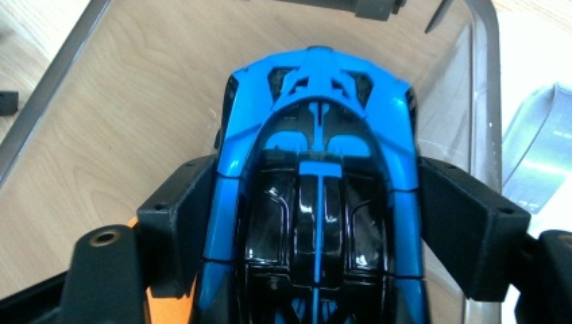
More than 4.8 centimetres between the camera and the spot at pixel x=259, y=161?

yes

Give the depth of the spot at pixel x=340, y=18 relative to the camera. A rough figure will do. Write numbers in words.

twenty-seven centimetres

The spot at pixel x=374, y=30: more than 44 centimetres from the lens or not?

no

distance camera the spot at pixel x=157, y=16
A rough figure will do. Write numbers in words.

twenty-nine centimetres

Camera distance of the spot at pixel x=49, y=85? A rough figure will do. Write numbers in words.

twenty-seven centimetres

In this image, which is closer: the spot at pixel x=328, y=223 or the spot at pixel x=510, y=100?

the spot at pixel x=328, y=223

